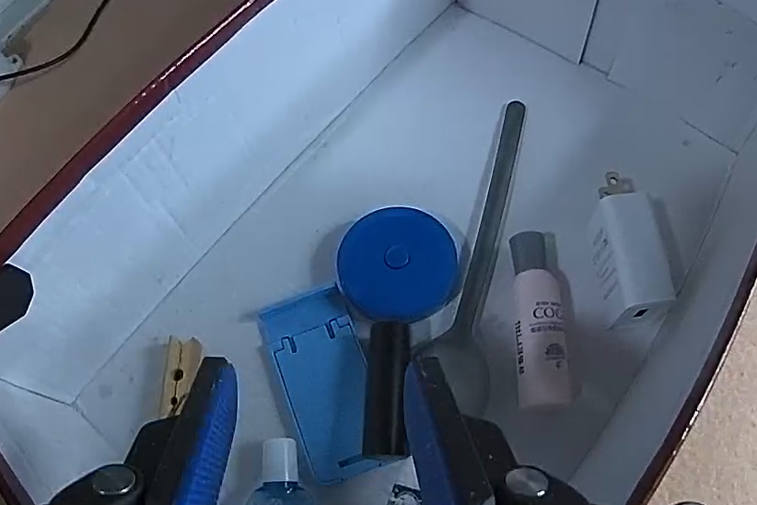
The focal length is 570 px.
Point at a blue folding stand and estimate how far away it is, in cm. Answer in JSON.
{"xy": [312, 380], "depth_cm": 22.0}
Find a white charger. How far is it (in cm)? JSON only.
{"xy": [630, 260], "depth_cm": 18.9}
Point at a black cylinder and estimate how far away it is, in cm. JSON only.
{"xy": [388, 384], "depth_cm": 20.7}
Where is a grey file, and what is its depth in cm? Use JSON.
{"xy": [492, 223], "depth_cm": 24.1}
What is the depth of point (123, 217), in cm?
20.3
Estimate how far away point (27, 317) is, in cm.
18.6
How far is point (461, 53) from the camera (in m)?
0.291
